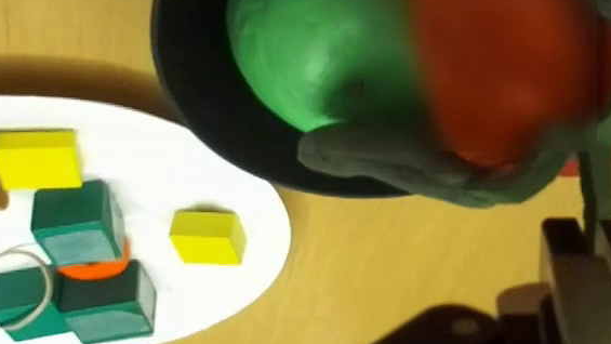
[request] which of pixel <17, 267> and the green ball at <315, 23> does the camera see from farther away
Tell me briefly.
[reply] Looks like pixel <17, 267>.
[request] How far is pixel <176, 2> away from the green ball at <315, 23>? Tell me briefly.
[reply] Estimated: 4.4 cm.
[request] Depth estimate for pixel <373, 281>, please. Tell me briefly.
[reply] 49.8 cm, roughly.
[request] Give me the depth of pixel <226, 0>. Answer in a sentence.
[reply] I'd say 29.5 cm.
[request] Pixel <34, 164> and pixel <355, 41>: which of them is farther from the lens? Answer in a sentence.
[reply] That would be pixel <34, 164>.
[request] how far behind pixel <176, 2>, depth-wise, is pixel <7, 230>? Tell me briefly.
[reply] 16.0 cm more distance.
